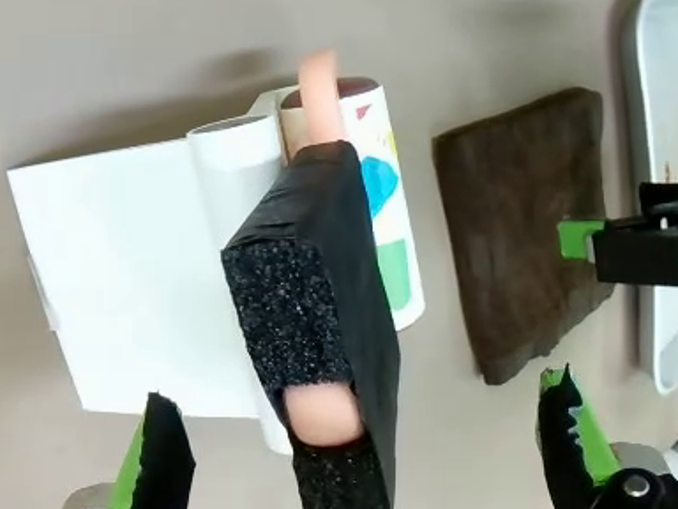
Prompt: What is the distance between the camera and the spot at pixel x=618, y=205? No need to be exact. Reply in plain English.
Response: Roughly 49 cm from the viewpoint.

Prompt: Please determine whether the spot at pixel x=629, y=7 is closer to the camera than the spot at pixel x=380, y=193.
Response: no

Prompt: Looking at this photo, would you say the spot at pixel x=343, y=43 is nearer to the camera than the spot at pixel x=512, y=368?
Response: yes

Prompt: In this picture, how far from the camera is the spot at pixel x=46, y=96? No need to be exact. Reply in plain English.
Response: 22 cm from the camera.

Prompt: Quick one: depth of the spot at pixel x=580, y=6? No need to be exact. Reply in plain English.
Response: That's 42 cm.

Prompt: Measure the straight-line distance from the spot at pixel x=629, y=7 to the spot at pixel x=512, y=368. No need to be exact. Reply in plain English.
Response: roughly 31 cm

Prompt: Can you estimate how far the spot at pixel x=580, y=6 is from the spot at pixel x=380, y=193? No need to be exact. Reply in plain English.
Response: 28 cm or so.

Prompt: What's the spatial distance between the spot at pixel x=343, y=43 and the spot at pixel x=46, y=96? No need to be exact. Reply in plain English.
Response: 15 cm or so.

